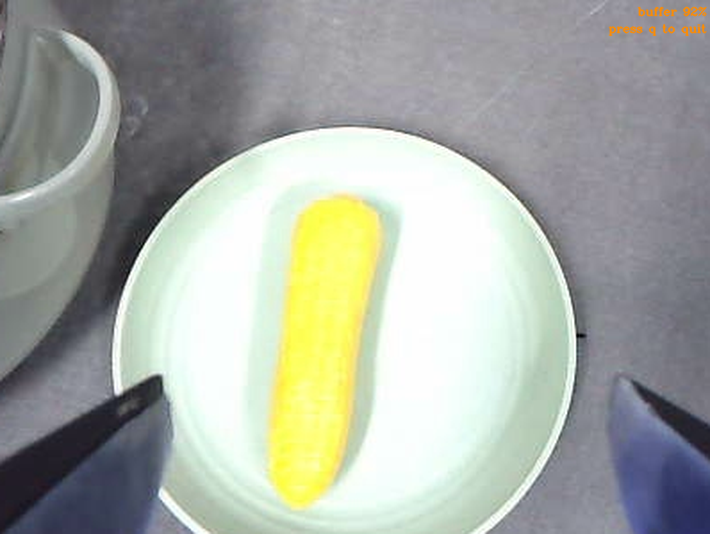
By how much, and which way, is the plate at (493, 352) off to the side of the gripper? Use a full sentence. The lateral offset of the plate at (493, 352) from the gripper fingertips is 4.8 centimetres to the right.
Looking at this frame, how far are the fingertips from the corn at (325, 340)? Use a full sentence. The distance separating the corn at (325, 340) from the fingertips is 20.7 centimetres.
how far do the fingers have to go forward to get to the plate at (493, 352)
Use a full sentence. In the gripper's forward direction, the gap from the tips to the plate at (493, 352) measures 21.3 centimetres.
